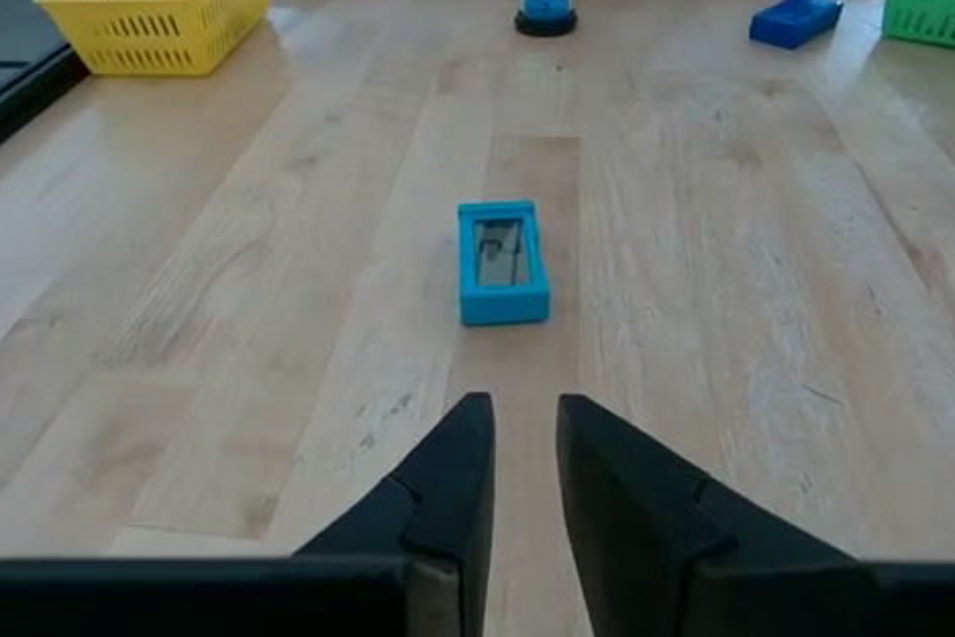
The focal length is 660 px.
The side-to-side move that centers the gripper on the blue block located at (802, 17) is twenty-two centimetres to the right.
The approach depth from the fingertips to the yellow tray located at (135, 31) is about thirty-six centimetres.
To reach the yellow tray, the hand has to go left.
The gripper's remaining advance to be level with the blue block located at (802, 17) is thirty-eight centimetres.
